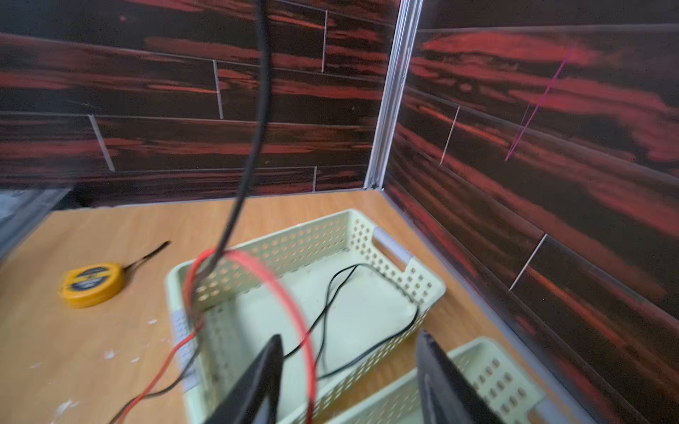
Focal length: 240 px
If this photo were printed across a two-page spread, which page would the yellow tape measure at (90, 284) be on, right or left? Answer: Left
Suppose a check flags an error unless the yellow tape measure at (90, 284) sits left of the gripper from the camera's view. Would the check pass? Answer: Yes
